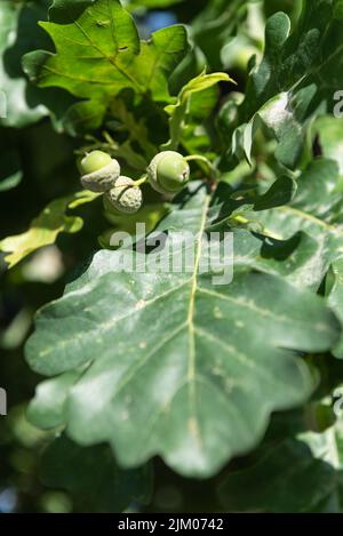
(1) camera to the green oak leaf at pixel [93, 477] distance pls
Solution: I'd say 52.8 centimeters.
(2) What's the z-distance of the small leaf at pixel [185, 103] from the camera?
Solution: Around 54.4 centimeters.
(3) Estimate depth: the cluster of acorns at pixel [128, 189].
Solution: Around 51.6 centimeters.
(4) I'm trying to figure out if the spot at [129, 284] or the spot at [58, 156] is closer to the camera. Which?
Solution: the spot at [129, 284]
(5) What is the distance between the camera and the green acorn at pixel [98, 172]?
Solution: It's roughly 50.9 centimeters from the lens.
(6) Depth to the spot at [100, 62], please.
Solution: Its depth is about 54.6 centimeters.
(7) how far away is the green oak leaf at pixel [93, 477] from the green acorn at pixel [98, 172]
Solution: It comes to 12.3 centimeters.
